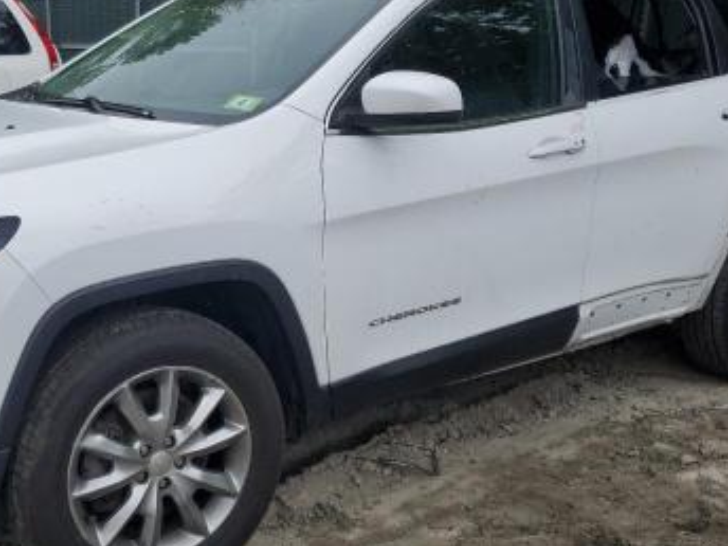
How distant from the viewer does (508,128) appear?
355 centimetres

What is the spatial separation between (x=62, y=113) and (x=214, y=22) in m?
0.71

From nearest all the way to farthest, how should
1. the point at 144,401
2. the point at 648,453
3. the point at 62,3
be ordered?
the point at 144,401, the point at 648,453, the point at 62,3

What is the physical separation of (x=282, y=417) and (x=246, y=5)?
160 cm

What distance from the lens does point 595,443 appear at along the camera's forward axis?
412 centimetres

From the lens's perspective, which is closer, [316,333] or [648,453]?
[316,333]

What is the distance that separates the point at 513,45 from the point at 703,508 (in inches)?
66.9

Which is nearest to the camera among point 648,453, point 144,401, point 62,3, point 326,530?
point 144,401

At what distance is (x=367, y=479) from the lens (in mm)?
3724

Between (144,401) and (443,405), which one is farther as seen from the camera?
(443,405)

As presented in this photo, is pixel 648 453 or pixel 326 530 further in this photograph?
pixel 648 453

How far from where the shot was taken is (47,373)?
2.60 meters

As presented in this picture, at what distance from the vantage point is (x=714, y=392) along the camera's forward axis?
4678 mm

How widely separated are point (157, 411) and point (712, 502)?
199 cm

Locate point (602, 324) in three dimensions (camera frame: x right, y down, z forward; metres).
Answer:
(0.89, 0.19, 4.03)

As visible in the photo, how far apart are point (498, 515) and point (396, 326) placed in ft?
2.47

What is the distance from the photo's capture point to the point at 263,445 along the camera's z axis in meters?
2.98

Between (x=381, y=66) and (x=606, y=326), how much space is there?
144 centimetres

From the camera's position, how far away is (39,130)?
123 inches

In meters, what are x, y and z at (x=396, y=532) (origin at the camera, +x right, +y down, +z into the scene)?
(0.10, 0.83, 3.37)

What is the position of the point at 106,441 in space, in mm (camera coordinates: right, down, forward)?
(-682, 448, 2690)

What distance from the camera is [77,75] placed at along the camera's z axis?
391 centimetres

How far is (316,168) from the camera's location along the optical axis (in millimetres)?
3019
